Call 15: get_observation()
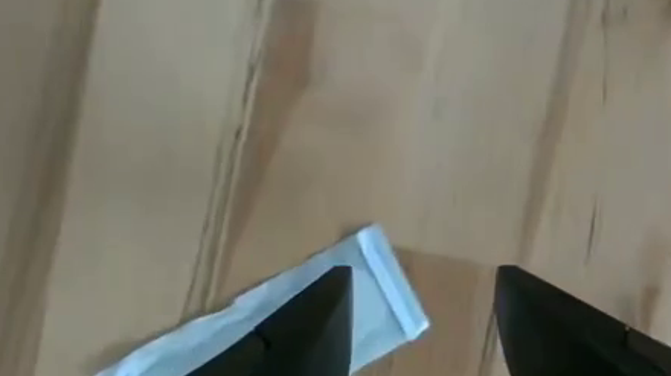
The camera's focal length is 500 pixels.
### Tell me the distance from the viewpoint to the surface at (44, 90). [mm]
Approximately 142 millimeters.

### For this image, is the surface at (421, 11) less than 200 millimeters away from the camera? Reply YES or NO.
YES.

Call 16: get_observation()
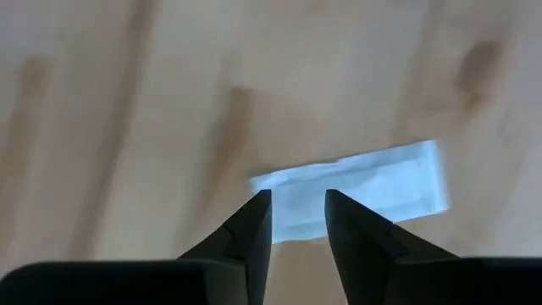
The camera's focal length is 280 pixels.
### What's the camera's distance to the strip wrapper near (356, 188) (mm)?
Approximately 136 millimeters.

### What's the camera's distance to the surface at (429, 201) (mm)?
Approximately 136 millimeters.

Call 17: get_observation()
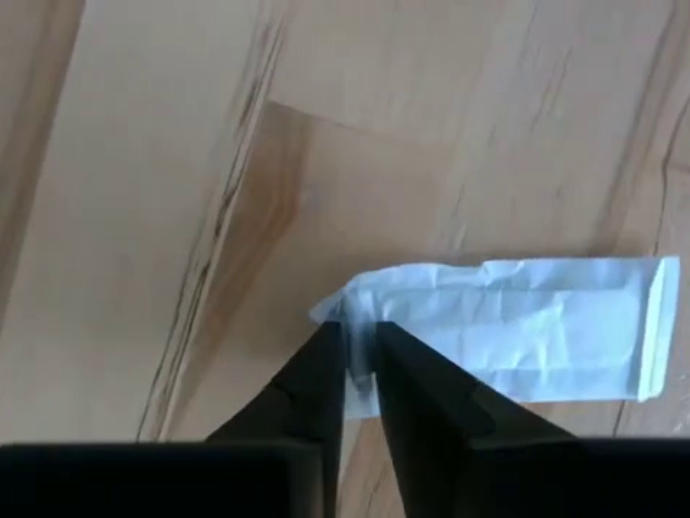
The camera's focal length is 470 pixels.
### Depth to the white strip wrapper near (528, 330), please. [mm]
Approximately 92 millimeters.

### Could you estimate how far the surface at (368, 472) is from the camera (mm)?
Approximately 93 millimeters.

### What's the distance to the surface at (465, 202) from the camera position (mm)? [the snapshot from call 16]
Approximately 135 millimeters.

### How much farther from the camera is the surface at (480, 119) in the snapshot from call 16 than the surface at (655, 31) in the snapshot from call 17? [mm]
48 millimeters.

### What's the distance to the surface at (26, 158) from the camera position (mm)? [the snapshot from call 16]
Approximately 142 millimeters.

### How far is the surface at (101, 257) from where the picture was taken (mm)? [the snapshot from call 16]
Approximately 144 millimeters.

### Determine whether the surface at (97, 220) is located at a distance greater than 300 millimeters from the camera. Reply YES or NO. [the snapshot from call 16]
NO.

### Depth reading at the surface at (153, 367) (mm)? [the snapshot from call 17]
Approximately 86 millimeters.

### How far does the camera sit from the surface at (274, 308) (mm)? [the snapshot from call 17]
Approximately 87 millimeters.

